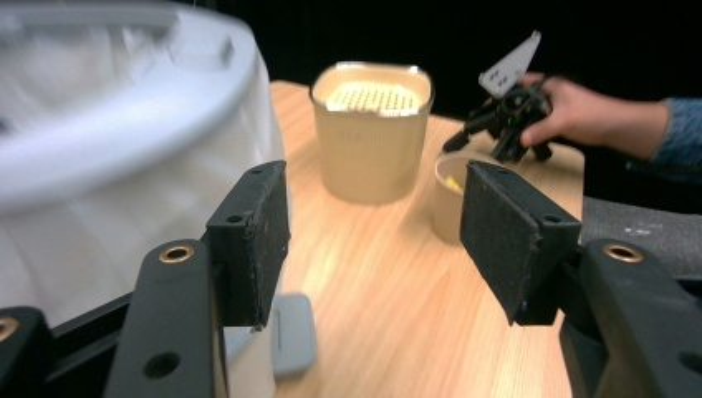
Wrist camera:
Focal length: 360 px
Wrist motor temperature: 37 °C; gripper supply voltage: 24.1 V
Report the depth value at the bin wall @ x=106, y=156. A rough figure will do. 100 mm
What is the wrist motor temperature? The wrist motor temperature is 37 °C.
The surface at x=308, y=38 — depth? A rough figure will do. 1418 mm
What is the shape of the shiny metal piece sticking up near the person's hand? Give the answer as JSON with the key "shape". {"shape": "triangular"}
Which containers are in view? A white bin with a liner, a large beige tub, a small beige cup
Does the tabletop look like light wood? Yes, it does.
